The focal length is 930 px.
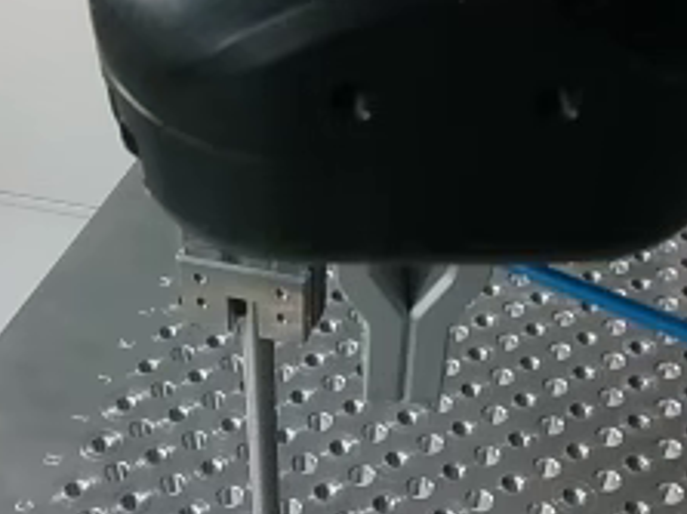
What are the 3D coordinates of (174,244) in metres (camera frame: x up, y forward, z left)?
(0.005, 0.410, 0.074)

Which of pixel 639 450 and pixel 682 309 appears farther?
pixel 682 309

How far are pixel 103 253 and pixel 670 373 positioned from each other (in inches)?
9.38

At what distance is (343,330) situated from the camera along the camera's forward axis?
1.219 feet

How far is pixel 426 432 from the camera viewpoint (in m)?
0.328

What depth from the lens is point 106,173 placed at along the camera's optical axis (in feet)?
4.995

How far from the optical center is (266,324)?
21.2cm

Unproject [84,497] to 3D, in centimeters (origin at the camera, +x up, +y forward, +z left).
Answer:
(-7.9, 30.3, 8.5)

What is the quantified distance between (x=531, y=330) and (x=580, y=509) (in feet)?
0.295

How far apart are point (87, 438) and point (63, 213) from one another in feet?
4.374

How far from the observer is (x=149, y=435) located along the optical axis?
1.065 ft

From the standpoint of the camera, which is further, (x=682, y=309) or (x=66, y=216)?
(x=66, y=216)

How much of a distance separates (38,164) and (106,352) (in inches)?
49.44

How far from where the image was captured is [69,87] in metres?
1.419

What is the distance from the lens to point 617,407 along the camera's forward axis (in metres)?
0.341

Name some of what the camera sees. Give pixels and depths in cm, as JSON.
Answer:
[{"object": "thin post", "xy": [263, 453], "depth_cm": 25.1}, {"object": "metal clip", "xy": [257, 300], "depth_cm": 20.8}]

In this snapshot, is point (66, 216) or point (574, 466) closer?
point (574, 466)

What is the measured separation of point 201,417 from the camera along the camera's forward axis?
332mm
